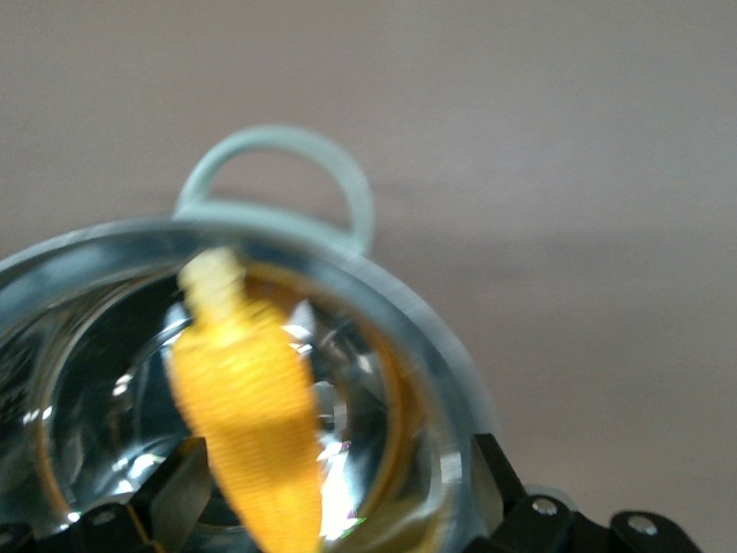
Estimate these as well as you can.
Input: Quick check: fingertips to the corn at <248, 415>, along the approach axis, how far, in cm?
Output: 2.0 cm along the approach axis.
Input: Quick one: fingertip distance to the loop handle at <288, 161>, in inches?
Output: Close to 7.2 in.
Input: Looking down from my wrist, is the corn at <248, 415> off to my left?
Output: Yes.
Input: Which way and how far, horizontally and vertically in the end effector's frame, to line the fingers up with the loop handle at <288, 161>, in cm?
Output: Go 4.0 cm to the left and 11.9 cm up.
